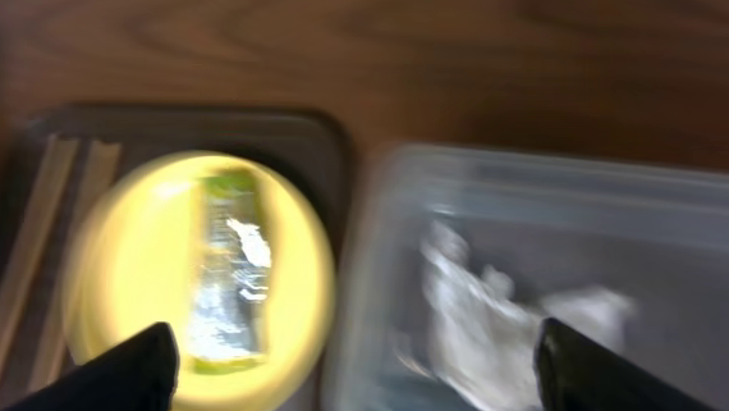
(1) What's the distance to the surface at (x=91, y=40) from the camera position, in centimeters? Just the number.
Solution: 35.2
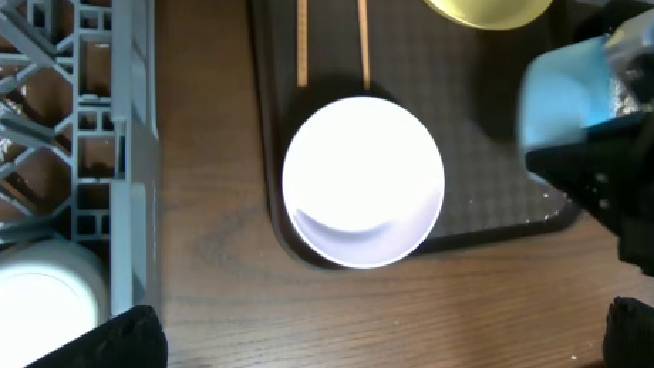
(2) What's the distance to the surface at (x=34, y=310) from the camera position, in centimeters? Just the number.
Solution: 22.8
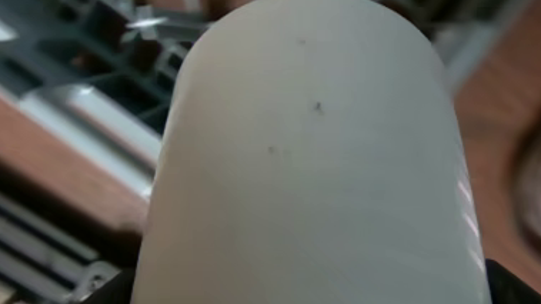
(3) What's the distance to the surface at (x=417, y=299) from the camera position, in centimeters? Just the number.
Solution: 6.6
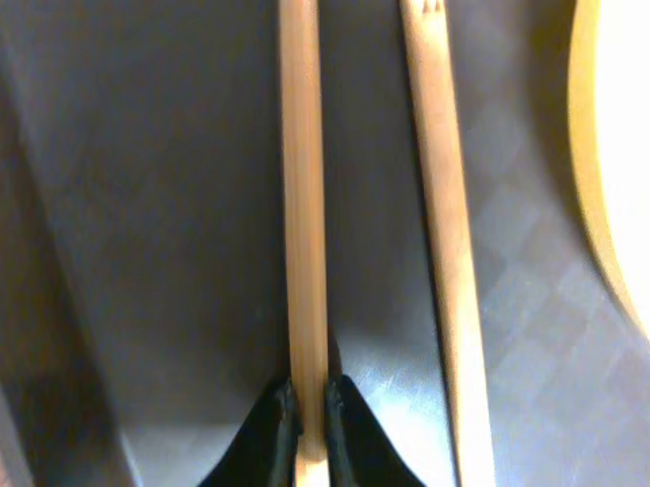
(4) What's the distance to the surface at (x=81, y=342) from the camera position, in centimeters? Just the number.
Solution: 8.8
